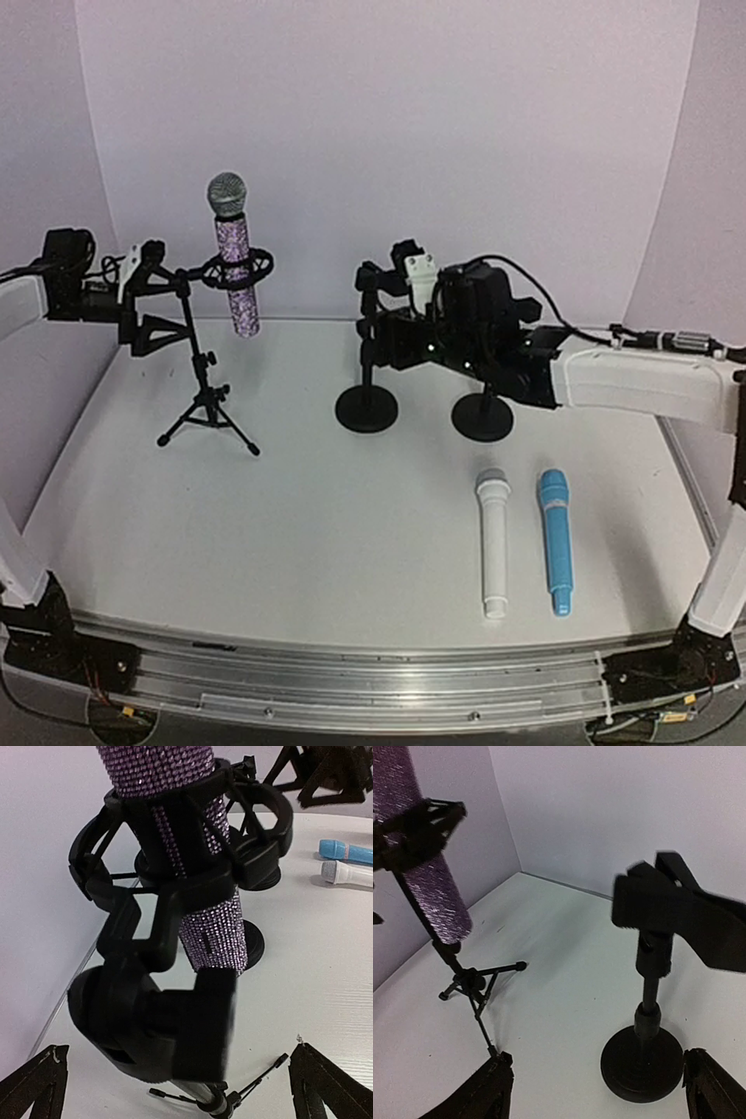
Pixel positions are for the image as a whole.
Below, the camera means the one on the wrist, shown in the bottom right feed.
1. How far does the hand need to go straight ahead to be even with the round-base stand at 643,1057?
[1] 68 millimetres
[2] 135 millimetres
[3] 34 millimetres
2
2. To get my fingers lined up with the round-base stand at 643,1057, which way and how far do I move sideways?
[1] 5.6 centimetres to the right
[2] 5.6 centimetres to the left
1
